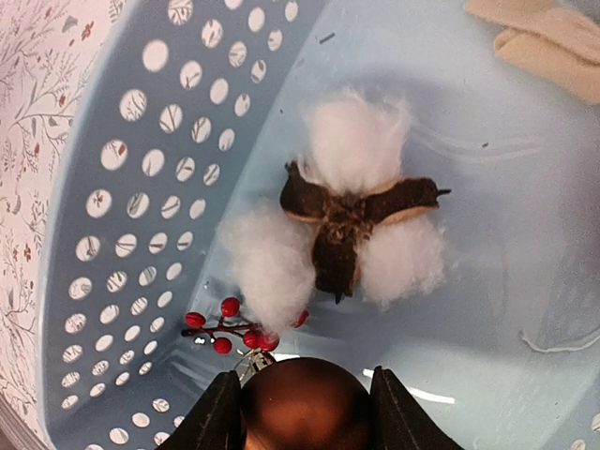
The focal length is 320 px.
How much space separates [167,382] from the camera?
143 mm

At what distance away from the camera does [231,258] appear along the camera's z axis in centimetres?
14.3

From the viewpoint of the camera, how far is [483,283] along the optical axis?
109 mm

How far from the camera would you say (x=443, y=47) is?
0.111m

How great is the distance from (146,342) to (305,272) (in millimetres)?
88

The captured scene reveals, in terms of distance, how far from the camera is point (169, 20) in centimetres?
7.0

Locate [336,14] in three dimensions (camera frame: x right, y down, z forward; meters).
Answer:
(0.016, -0.096, 0.125)

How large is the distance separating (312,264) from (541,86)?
119mm

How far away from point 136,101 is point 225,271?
0.089 meters

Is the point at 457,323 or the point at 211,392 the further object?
the point at 457,323

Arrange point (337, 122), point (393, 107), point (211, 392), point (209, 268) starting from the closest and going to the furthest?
point (211, 392) → point (337, 122) → point (393, 107) → point (209, 268)

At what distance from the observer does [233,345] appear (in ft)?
0.472

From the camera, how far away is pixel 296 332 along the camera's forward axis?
13.4 cm

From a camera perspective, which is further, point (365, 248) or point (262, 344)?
point (262, 344)

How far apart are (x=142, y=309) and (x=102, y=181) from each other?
64 mm

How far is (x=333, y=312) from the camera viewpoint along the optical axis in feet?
0.422

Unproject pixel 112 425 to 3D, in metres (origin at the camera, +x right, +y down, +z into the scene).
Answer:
(-0.086, 0.092, 0.108)
